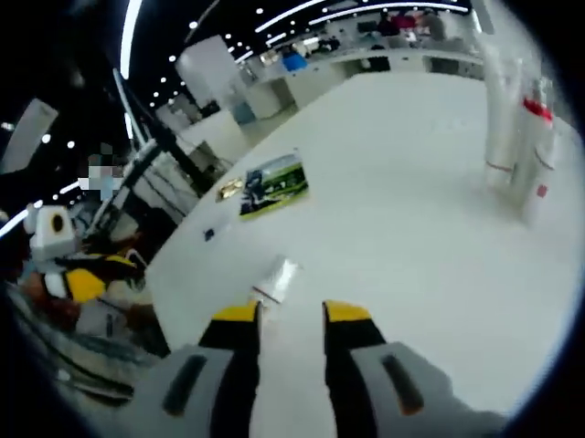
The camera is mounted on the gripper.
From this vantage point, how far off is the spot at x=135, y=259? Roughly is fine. 39 inches.
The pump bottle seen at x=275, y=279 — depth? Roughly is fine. 8 inches.
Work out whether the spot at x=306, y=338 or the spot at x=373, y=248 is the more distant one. The spot at x=373, y=248.
